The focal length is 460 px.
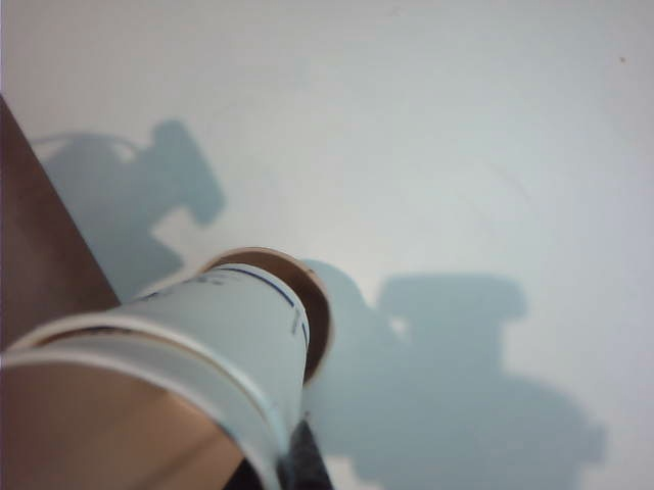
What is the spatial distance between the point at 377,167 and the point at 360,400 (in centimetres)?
15.6

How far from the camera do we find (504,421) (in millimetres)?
280

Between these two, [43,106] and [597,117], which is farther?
[43,106]

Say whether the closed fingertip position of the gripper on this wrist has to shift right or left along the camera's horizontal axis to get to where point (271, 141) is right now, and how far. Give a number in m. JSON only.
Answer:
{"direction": "left", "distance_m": 0.036}

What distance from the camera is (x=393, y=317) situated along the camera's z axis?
302 millimetres

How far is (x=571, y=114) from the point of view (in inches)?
12.27

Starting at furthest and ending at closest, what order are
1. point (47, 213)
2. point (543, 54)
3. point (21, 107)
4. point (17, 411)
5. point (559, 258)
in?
point (21, 107)
point (47, 213)
point (543, 54)
point (559, 258)
point (17, 411)

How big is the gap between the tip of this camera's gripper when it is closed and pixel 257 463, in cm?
1.5

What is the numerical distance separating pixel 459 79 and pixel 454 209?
9.5 centimetres

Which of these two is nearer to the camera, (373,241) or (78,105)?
(373,241)

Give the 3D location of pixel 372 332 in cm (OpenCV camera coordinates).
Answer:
(2.6, 5.8, 30.2)

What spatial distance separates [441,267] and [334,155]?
0.11 m

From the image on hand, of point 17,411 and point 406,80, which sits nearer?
point 17,411

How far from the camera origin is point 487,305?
295 millimetres

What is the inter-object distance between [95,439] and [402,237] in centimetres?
23.0

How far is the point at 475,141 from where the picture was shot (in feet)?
1.04

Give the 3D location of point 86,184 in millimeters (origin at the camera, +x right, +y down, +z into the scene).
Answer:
(-187, -45, 354)

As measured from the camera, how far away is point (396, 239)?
31.2 cm

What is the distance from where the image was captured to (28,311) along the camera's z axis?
1.097 feet

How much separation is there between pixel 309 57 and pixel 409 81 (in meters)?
0.08

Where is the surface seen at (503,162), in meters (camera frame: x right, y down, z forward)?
(0.114, -0.054, 0.312)

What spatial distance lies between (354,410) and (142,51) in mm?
316

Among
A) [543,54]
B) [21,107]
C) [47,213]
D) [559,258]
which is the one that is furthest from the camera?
[21,107]

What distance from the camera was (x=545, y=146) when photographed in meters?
0.31

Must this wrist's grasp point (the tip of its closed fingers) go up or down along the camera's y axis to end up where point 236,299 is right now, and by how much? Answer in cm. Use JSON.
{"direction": "up", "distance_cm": 2.1}

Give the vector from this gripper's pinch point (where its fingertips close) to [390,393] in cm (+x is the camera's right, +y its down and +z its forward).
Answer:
(4.5, 5.7, 19.7)

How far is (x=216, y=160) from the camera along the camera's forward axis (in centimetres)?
34.3
